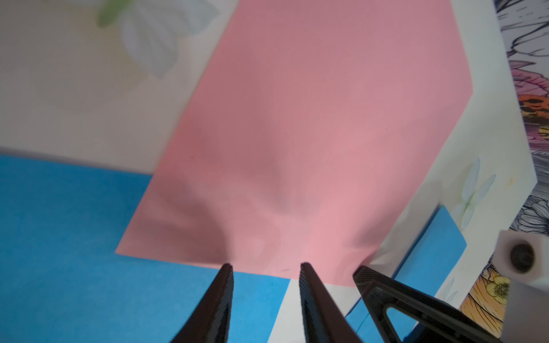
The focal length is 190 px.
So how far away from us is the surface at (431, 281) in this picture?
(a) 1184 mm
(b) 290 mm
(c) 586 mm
b
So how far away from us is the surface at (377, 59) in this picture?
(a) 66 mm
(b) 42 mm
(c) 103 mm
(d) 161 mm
c
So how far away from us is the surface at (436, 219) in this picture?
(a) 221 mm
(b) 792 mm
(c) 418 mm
a
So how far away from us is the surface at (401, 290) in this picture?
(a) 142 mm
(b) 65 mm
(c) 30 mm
a
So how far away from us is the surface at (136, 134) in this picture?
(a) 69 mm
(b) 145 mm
a
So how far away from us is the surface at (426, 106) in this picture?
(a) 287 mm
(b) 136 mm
b
